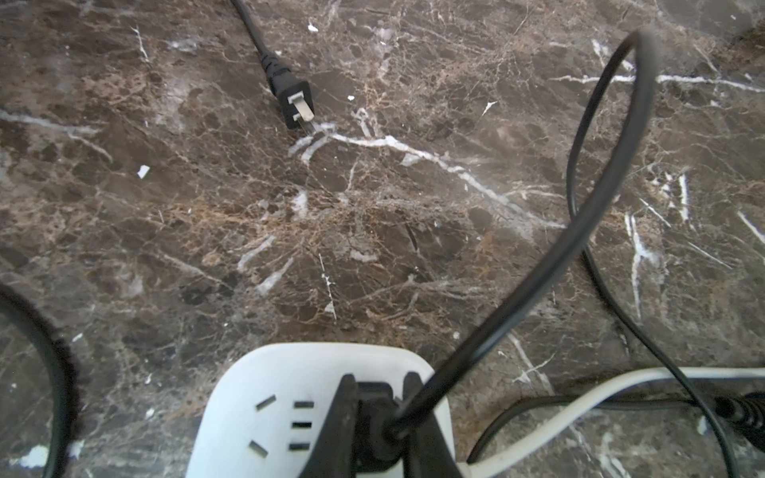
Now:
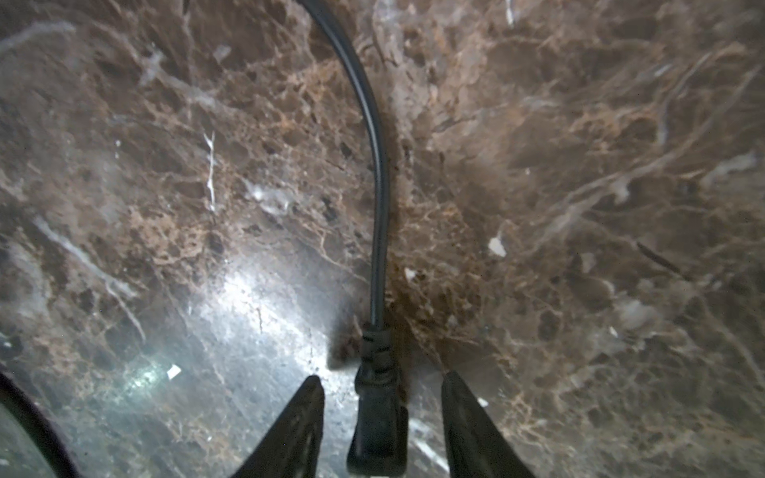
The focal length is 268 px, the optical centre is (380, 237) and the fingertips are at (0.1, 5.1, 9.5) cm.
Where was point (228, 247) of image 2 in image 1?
[164, 76]
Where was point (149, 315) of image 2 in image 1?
[113, 140]
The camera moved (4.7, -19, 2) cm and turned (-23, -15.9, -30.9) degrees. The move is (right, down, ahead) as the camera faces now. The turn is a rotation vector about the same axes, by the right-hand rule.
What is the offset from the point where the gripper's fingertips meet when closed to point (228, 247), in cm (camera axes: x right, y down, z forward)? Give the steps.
Same point in image 1: (164, 76)
Lens distortion: small
With the camera's turn undone = (164, 76) rotated by (23, 15.9, 30.9) degrees = (365, -198)
Shift in y = -198 − 247 = -445 px
Pixels from centre = -198 − 237 = -435 px
Depth = (focal length × move down − pixels from centre × move ahead) / shift = (268 × (-19) − (-435) × 2) / (-445) = (-5092 − (-870)) / (-445) = -4222 / (-445) = 9.5 cm
Right of the camera = (x − centre x) × depth / focal length = (228 − 380) × 9.5 / 268 = -5.4 cm
Down from the camera = (y − centre y) × depth / focal length = (247 − 237) × 9.5 / 268 = 0.4 cm
Offset = (right, down, depth) − fingertips = (-5.4, 0.4, 9.5) − (0.1, 5.1, 9.5) = (-5.5, -4.7, 0.0) cm
If I closed now, would that point be between the fingertips? no
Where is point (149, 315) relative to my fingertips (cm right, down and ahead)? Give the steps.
Same point in image 1: (113, 140)
Lens distortion: small
With the camera's turn undone = (113, 140) rotated by (23, 15.9, 30.9) degrees = (287, -106)
Shift in y = -106 − 315 = -421 px
Pixels from centre = -106 − 237 = -343 px
Depth = (focal length × move down − pixels from centre × move ahead) / shift = (268 × (-19) − (-343) × 2) / (-421) = (-5092 − (-686)) / (-421) = -4406 / (-421) = 10.5 cm
Right of the camera ≈ -9.1 cm
Down from the camera ≈ 2.9 cm
Offset = (right, down, depth) − fingertips = (-9.1, 2.9, 10.5) − (0.1, 5.1, 9.5) = (-9.2, -2.2, 1.0) cm
If I closed now, would that point be between the fingertips? no
